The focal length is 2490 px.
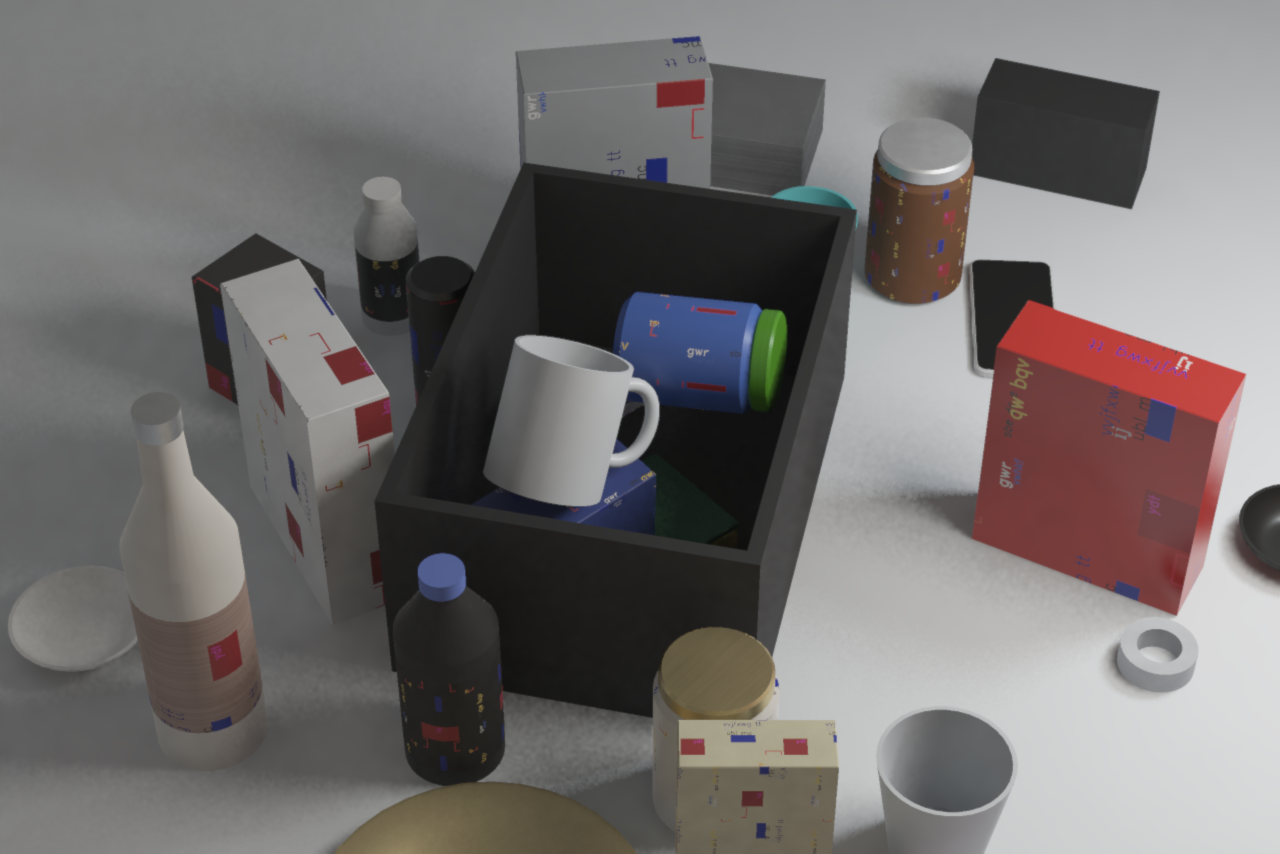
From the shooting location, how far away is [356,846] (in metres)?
1.628

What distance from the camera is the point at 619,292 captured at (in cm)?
197.1

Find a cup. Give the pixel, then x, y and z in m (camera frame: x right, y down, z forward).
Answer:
(943, 779), at (0.202, 0.234, 1.656)

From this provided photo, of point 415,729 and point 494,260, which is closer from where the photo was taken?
point 415,729

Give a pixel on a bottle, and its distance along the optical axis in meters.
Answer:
(384, 256), 1.972 meters

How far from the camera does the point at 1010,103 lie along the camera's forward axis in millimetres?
2121

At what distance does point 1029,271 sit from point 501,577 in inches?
24.65

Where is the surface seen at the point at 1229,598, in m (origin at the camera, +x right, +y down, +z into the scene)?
(0.430, 0.125, 1.815)

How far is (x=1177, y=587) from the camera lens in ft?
5.851

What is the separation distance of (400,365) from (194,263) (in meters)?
0.223

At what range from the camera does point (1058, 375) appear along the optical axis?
1716 mm

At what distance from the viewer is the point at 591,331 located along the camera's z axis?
2.005m

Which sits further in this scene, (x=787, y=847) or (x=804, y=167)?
(x=804, y=167)

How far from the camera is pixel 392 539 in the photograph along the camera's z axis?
166.9cm

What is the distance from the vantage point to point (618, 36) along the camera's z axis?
2.342 m

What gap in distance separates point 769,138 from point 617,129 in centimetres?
21.4

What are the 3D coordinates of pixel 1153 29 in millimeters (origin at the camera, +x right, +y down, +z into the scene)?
(484, -375, 2350)

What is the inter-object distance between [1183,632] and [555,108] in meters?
0.622

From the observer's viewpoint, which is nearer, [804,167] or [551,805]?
[551,805]
